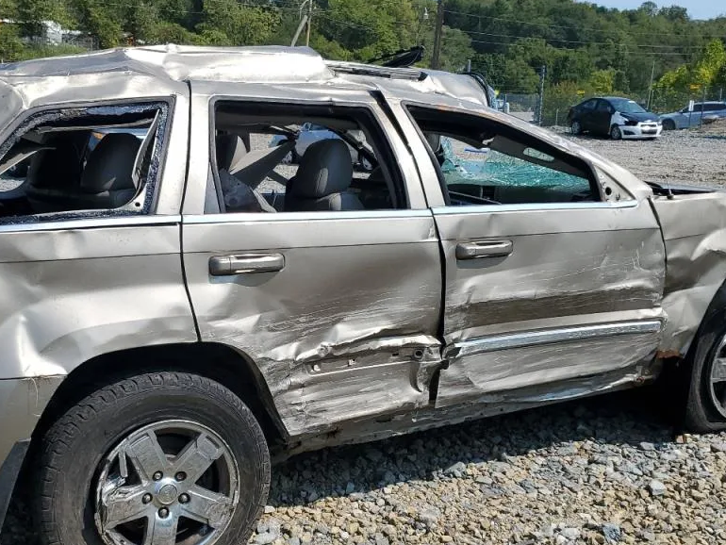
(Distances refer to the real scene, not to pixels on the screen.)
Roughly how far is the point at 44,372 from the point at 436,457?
7.15ft

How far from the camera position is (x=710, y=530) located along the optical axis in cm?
406

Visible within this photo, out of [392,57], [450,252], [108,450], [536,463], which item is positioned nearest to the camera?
[108,450]

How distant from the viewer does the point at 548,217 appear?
421cm

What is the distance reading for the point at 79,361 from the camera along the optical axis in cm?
313

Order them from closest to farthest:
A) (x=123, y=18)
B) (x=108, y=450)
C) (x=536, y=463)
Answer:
(x=108, y=450) → (x=536, y=463) → (x=123, y=18)

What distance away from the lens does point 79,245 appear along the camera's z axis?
3161 millimetres

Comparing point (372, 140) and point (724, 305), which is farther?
point (724, 305)

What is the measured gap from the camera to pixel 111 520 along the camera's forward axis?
3303mm

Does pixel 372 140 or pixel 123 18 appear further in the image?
pixel 123 18

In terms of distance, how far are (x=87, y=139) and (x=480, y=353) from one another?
1.86 m

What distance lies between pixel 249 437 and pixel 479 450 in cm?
163

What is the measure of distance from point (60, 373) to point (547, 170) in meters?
2.86

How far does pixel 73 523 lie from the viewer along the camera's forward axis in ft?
10.6

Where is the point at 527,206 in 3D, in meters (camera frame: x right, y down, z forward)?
(0.70, -0.28, 4.20)

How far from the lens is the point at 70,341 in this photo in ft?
10.2

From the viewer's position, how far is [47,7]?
191ft

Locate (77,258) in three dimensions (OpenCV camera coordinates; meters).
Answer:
(-0.93, -0.05, 3.15)

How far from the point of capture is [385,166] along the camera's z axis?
13.1 feet

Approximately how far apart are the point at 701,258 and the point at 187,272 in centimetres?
261

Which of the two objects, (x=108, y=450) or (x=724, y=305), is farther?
(x=724, y=305)

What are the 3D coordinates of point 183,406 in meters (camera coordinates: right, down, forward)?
(-0.62, 0.46, 3.33)

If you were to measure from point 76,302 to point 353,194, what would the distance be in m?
1.44
